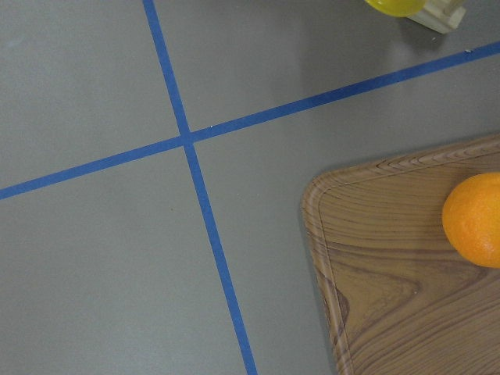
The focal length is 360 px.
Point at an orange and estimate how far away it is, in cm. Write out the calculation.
Pixel: (476, 219)
Opposite edges: (470, 177), (470, 262)
Apparent size = 262 − 177 = 85 px
Actual size ≈ 6.6 cm
Depth = focal length × actual size / apparent size = 360 × 6.6 / 85 = 28.0 cm
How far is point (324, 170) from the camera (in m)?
0.340
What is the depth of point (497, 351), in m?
0.321
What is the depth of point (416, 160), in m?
0.319
